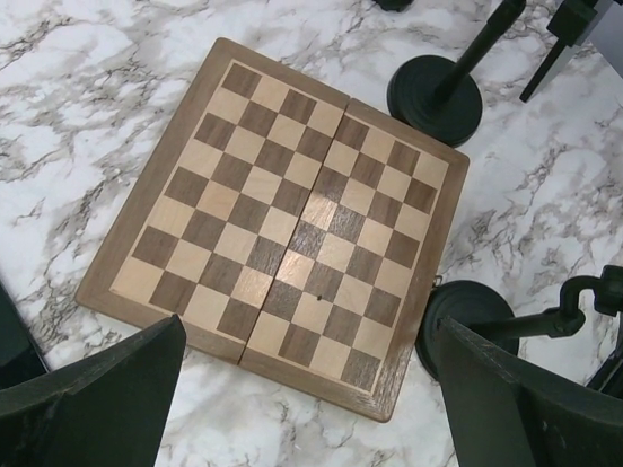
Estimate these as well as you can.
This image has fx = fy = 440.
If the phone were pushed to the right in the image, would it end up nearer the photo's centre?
Yes
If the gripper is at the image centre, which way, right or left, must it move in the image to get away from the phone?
Right
